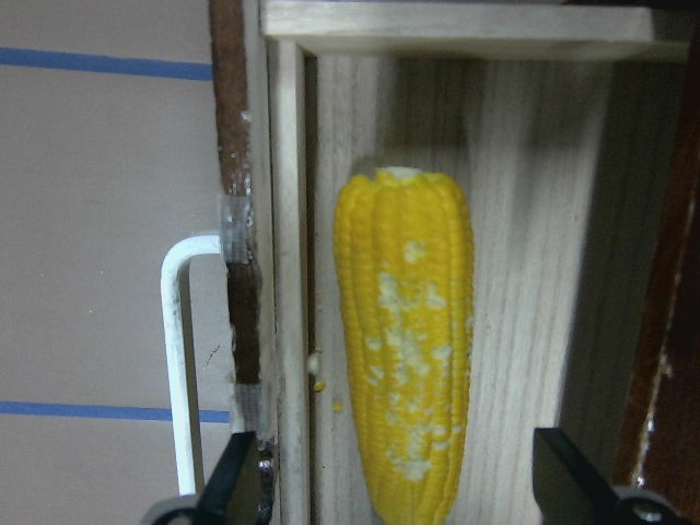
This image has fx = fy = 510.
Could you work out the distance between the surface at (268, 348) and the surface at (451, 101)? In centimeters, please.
12.4 cm.
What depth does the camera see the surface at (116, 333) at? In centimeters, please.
35.5 cm.
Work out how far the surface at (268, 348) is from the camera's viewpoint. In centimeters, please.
17.2 cm.
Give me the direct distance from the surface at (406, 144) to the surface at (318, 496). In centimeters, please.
17.8 cm.
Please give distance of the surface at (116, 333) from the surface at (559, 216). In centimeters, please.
29.6 cm.
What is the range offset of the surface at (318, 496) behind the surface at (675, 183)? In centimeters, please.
11.9 cm.
